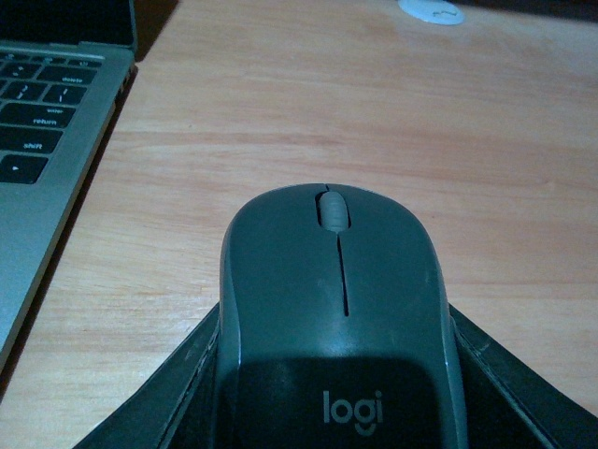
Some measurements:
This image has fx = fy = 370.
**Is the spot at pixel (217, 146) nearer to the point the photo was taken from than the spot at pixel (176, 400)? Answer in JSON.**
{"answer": false}

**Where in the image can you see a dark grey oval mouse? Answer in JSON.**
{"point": [336, 319]}

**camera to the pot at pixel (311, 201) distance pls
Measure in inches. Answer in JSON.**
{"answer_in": null}

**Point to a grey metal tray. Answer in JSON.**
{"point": null}

